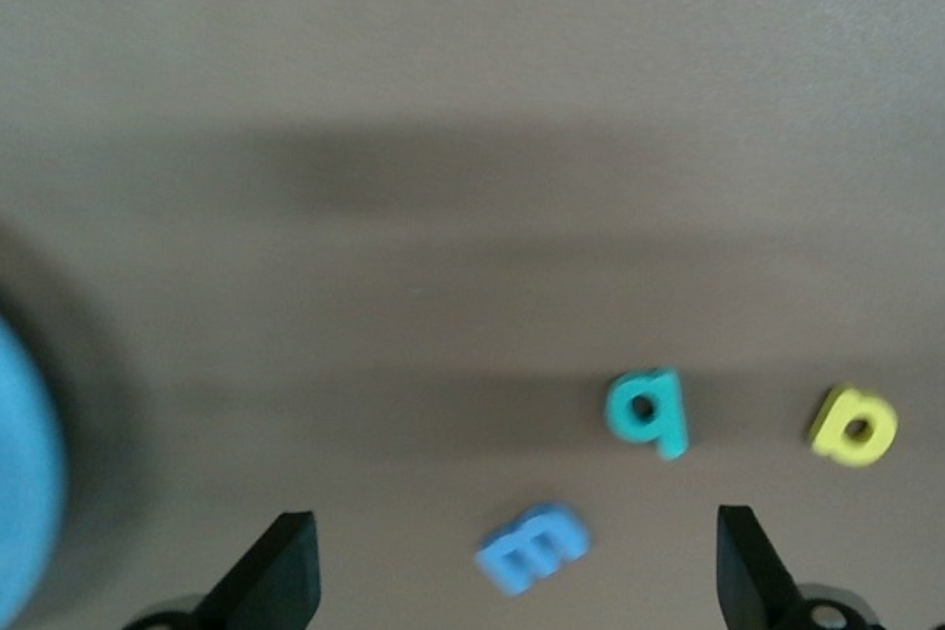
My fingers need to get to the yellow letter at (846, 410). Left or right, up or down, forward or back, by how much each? To get to the yellow letter at (846, 410): 10.7cm to the right, 0.7cm up and 6.8cm forward.
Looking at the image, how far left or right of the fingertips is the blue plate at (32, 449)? Roughly 17.7cm to the left.
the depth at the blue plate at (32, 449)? 23.6cm.
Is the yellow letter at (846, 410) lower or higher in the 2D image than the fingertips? In the 2D image, the yellow letter at (846, 410) appears higher than the fingertips.
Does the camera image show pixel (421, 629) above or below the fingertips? Pixel (421, 629) appears below the fingertips in the camera image.
